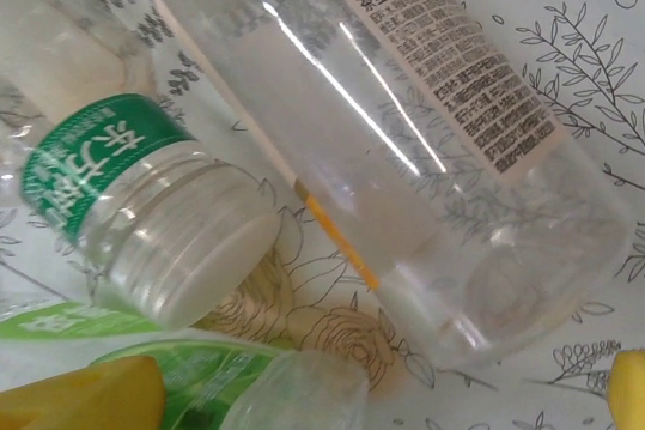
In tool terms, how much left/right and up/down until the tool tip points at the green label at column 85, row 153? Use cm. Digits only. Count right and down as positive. [-6.6, -3.7]
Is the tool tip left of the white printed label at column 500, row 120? yes
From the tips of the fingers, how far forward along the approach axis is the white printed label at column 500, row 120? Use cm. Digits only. 1.7
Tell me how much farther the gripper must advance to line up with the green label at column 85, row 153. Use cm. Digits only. 2.8
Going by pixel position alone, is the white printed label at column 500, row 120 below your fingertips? no
